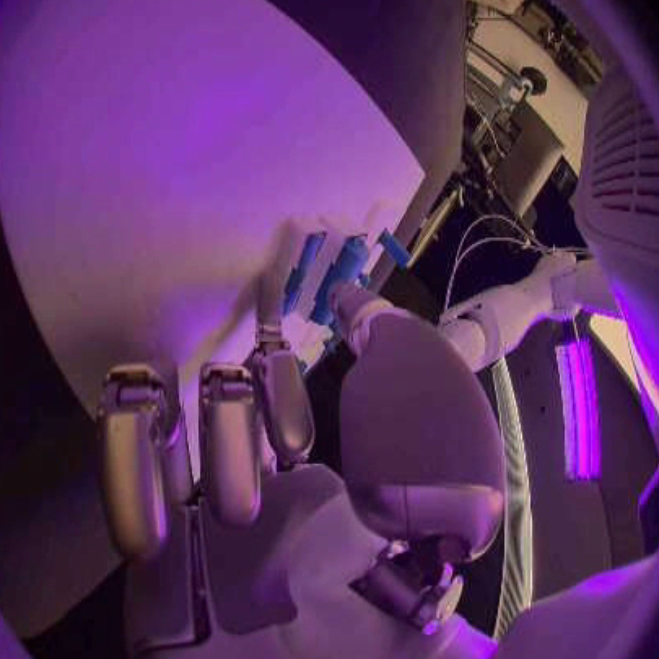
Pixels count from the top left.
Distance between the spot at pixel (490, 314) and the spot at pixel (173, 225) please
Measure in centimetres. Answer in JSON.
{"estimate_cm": 46.9}
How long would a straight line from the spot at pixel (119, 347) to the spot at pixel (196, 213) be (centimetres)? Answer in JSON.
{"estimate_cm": 5.1}
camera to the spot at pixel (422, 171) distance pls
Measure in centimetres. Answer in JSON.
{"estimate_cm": 26.8}
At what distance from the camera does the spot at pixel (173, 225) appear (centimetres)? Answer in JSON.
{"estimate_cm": 5.7}
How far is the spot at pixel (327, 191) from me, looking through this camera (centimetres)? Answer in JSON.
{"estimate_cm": 12.2}
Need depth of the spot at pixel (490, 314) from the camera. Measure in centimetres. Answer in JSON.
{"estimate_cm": 35.8}
